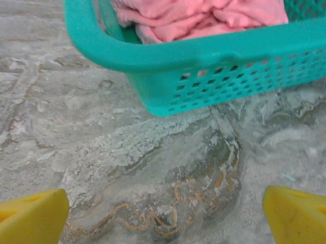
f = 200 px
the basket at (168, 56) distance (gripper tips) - 63 mm
